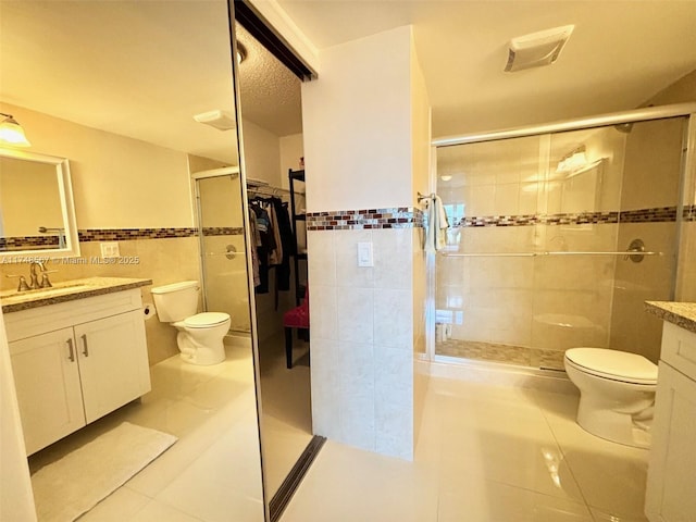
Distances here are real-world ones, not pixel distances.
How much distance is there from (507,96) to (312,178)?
64.4 inches

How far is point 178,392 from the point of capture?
3.68 ft

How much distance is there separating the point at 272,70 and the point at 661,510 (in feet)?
9.33

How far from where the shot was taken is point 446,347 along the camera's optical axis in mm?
2588

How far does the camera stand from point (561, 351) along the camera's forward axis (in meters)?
2.56

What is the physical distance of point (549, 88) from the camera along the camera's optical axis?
6.32 feet

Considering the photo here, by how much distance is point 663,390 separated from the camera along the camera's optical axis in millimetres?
1051

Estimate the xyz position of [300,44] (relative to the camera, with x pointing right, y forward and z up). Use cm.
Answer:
(-22, 130, 102)

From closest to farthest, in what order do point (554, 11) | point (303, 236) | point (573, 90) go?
point (554, 11) < point (573, 90) < point (303, 236)

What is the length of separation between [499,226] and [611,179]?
0.95 meters

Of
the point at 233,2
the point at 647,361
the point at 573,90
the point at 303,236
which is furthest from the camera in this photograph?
the point at 303,236

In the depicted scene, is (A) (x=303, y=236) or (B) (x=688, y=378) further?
(A) (x=303, y=236)

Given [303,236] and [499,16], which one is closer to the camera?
[499,16]

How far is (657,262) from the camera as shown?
205 centimetres

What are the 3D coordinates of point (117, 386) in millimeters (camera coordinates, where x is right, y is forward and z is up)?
(-750, 905, -410)

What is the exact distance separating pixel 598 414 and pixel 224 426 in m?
2.06

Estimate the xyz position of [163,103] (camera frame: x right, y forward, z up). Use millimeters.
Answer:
(-665, 1002, 567)

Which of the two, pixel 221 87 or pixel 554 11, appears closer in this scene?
pixel 221 87

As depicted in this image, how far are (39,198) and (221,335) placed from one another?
743 mm

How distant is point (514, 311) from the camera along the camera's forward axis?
9.11 ft

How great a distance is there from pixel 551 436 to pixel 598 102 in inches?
95.8

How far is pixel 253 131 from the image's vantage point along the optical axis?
2721 millimetres

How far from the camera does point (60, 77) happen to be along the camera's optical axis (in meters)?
0.73
